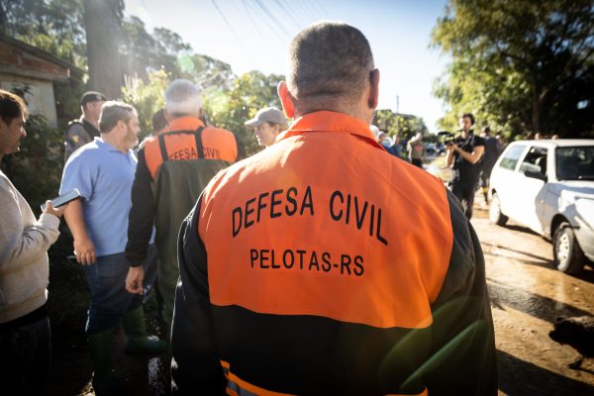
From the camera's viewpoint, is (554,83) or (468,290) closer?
(468,290)

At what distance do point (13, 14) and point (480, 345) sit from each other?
1537 inches

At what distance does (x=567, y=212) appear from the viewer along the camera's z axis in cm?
475

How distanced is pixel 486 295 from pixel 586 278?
5.29 metres

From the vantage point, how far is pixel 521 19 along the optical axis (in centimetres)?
1650

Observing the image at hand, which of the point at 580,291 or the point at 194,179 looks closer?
the point at 194,179

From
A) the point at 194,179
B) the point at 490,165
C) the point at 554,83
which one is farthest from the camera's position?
the point at 554,83

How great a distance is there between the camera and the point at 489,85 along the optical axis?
18391mm

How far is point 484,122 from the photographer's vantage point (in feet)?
64.0

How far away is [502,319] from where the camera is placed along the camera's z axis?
3840 millimetres

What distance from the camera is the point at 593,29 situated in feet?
51.8

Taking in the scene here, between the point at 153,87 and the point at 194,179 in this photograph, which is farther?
the point at 153,87

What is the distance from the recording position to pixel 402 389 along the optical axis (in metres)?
0.93

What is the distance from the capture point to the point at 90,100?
425 cm

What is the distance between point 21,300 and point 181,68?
161 ft

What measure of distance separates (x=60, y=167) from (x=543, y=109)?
22.0m

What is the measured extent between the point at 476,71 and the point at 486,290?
2074 cm

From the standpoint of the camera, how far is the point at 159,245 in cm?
249

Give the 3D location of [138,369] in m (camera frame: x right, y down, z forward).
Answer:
(-1.40, 1.51, 2.97)

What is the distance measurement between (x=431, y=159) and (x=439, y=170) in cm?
1280

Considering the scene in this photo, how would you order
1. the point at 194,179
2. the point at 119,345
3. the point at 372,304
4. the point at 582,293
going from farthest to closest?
the point at 582,293 → the point at 119,345 → the point at 194,179 → the point at 372,304

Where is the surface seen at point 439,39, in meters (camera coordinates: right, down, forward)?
(7.77, -8.69, 18.50)

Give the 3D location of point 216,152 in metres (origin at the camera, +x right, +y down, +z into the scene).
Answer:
(-0.59, -0.33, 2.48)
